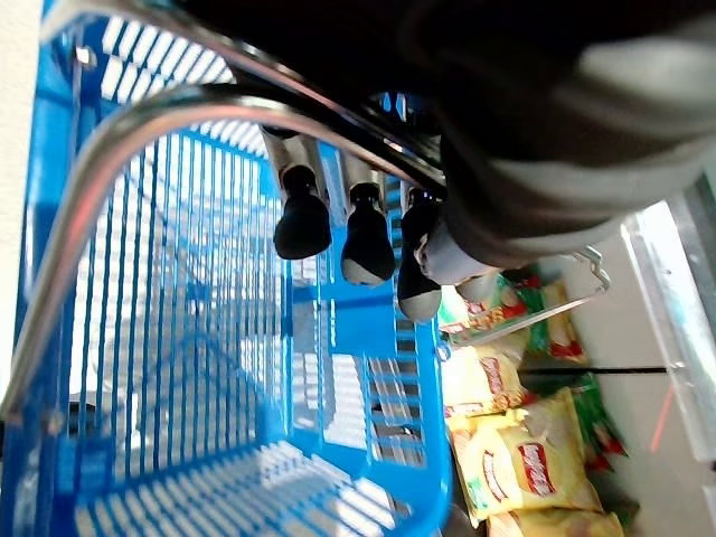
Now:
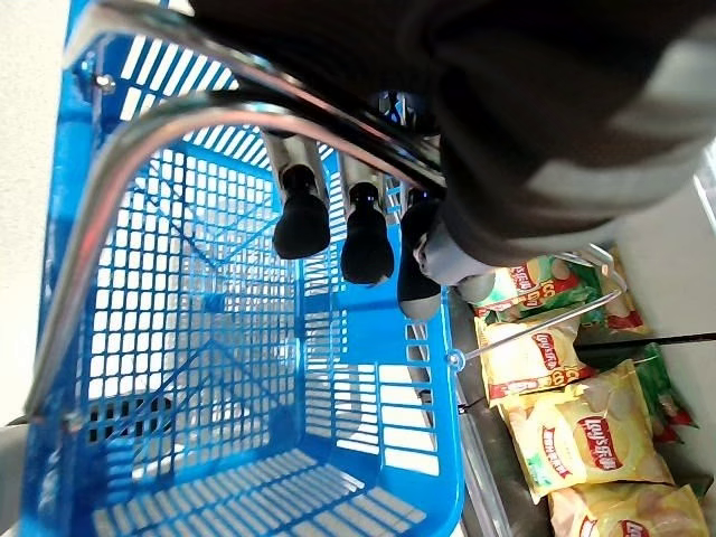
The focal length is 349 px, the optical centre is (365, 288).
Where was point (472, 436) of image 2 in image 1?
hidden
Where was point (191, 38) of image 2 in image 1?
on the gripper
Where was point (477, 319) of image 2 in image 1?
hidden
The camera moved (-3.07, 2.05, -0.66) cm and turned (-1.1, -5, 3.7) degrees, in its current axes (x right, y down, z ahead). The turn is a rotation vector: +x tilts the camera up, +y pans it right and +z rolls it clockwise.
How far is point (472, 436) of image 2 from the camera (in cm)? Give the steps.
In image 1: hidden, so can't triangulate
Depth by eye ≈ 69.3 cm
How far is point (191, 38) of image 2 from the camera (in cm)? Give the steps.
In image 1: it moves with the camera, so can't triangulate
Depth by eye ≈ 6.6 cm
